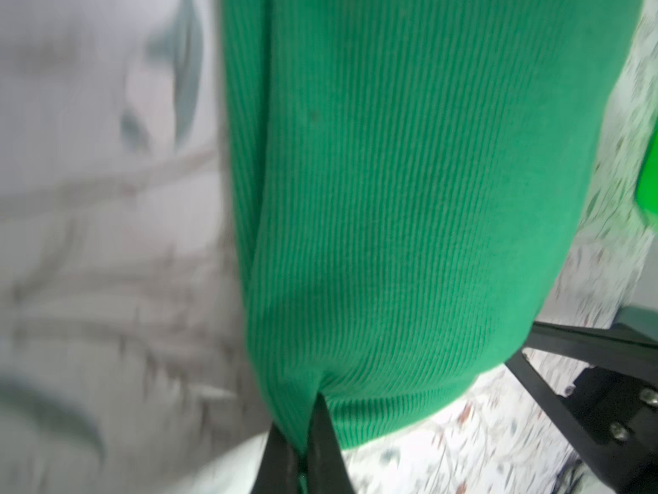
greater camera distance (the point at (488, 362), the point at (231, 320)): the point at (488, 362)
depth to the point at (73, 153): 50 mm
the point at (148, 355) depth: 66 mm
